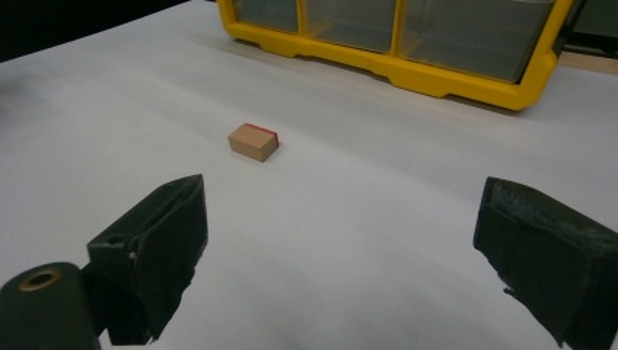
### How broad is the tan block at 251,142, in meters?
The width across the tan block at 251,142 works out to 0.027 meters.

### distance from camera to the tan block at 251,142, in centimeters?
The camera is separated from the tan block at 251,142 by 25.8 centimeters.

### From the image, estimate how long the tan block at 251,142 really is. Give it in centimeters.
Lengthwise, the tan block at 251,142 comes in at around 4.1 centimeters.

